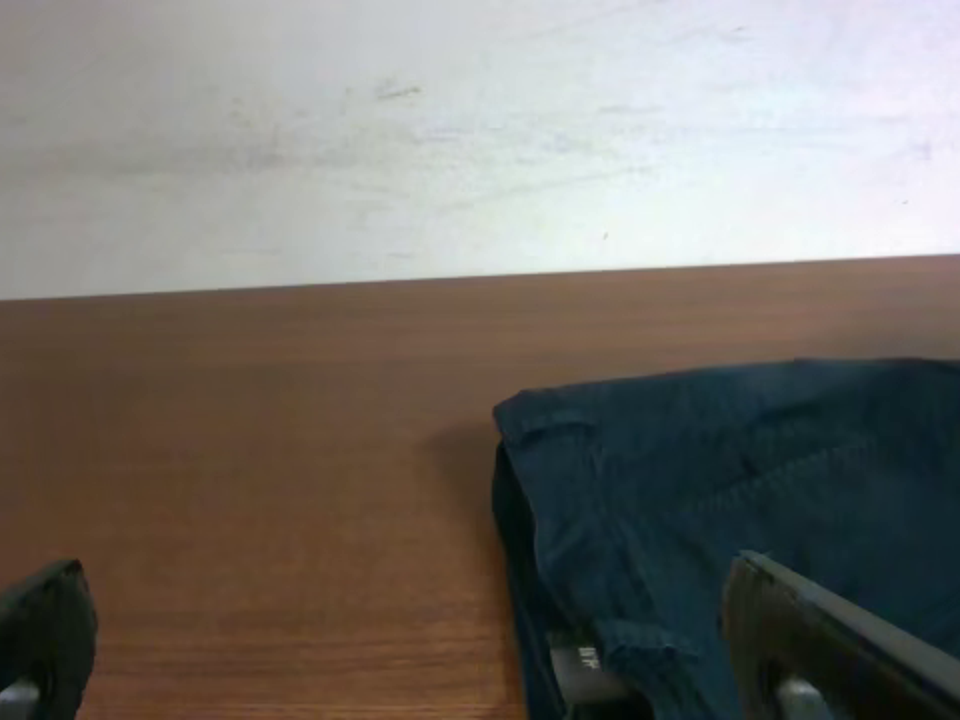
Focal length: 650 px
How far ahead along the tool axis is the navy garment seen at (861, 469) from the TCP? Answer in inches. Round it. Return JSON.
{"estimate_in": 9}
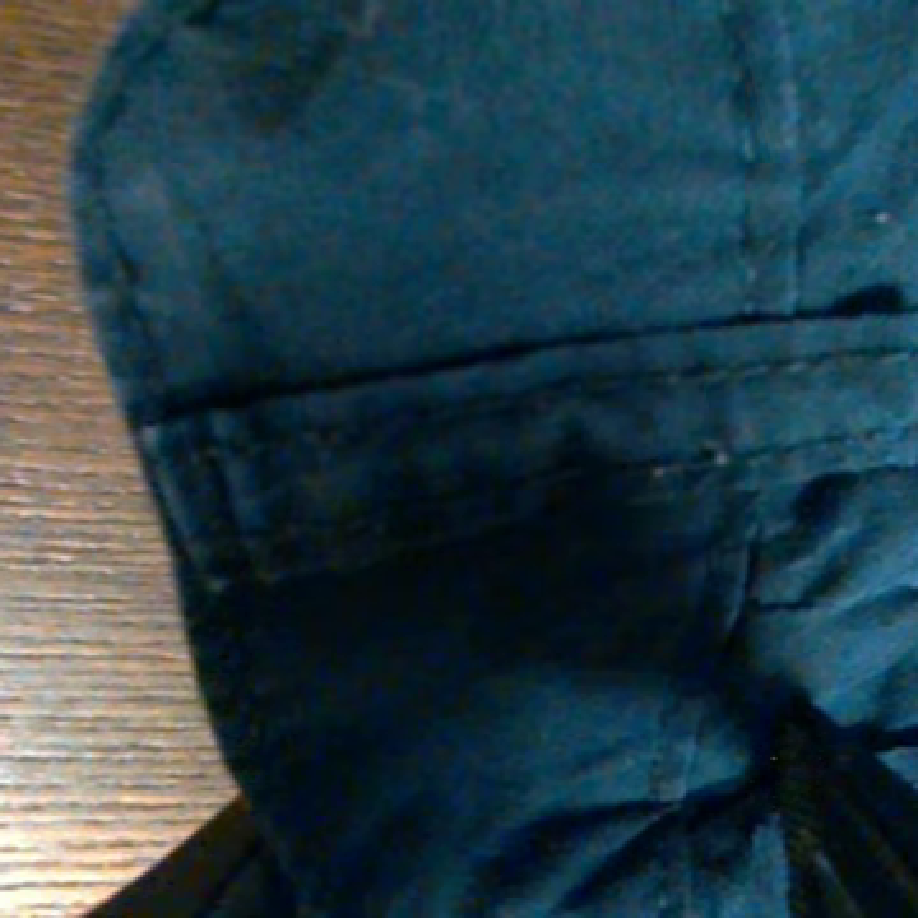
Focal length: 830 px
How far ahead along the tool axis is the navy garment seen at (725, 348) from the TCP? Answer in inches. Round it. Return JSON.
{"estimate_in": 1}
